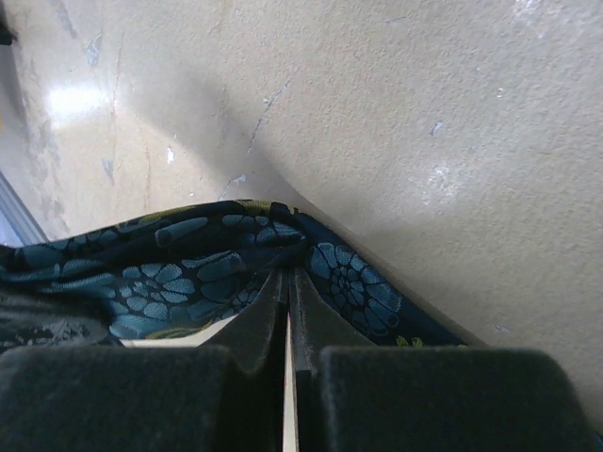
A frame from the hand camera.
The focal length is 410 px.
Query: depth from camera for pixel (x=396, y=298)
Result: 12.3 centimeters
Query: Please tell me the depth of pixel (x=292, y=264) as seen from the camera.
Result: 14.0 centimeters
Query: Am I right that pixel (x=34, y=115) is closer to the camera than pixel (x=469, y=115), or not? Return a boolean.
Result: false
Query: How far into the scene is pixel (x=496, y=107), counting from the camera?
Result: 9.3 centimeters
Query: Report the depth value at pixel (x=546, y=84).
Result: 8.6 centimeters
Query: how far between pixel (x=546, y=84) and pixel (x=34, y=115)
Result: 38.1 centimeters
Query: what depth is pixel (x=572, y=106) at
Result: 8.4 centimeters
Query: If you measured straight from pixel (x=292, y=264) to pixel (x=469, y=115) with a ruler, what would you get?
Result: 7.2 centimeters
